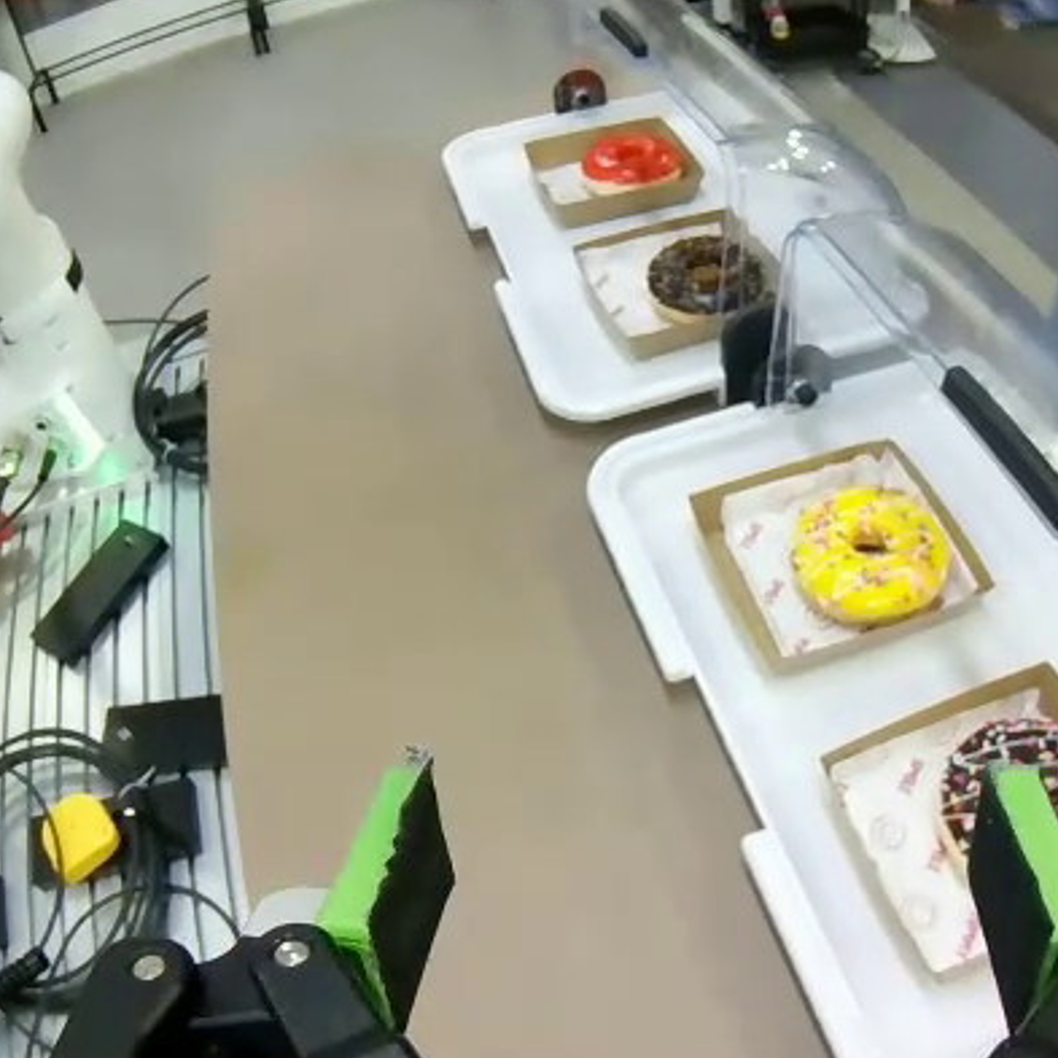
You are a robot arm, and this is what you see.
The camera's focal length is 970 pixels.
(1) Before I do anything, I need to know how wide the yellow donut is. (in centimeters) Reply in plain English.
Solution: The real-world width of the yellow donut is close to 9.2cm.
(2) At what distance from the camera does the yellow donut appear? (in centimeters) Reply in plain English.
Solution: Measured from the camera, the yellow donut is 56.9cm away.
